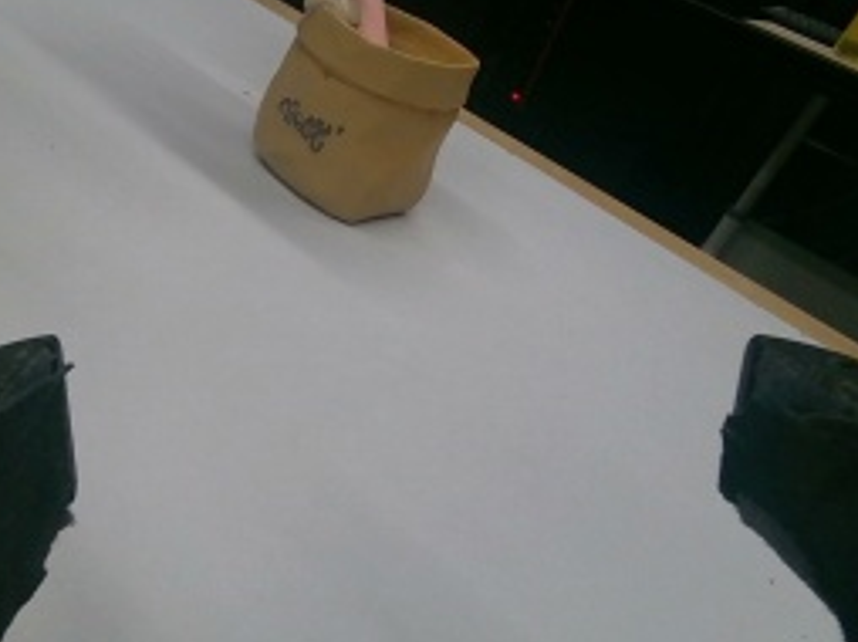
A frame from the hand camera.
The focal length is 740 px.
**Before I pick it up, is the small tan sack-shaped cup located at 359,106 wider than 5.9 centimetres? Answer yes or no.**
Yes.

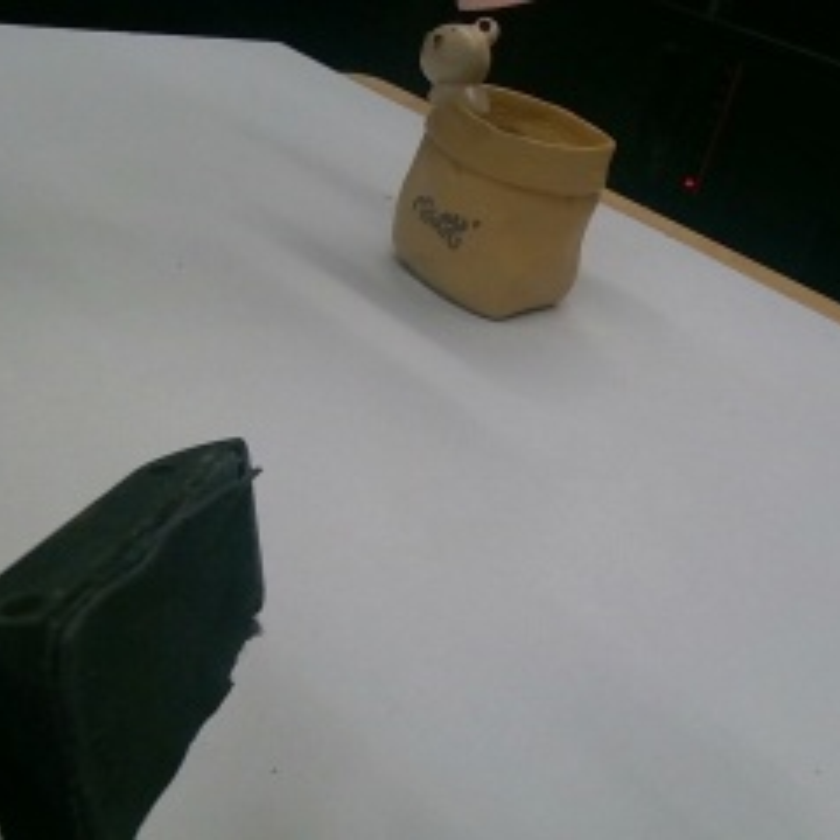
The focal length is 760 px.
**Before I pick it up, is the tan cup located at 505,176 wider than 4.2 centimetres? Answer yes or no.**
Yes.

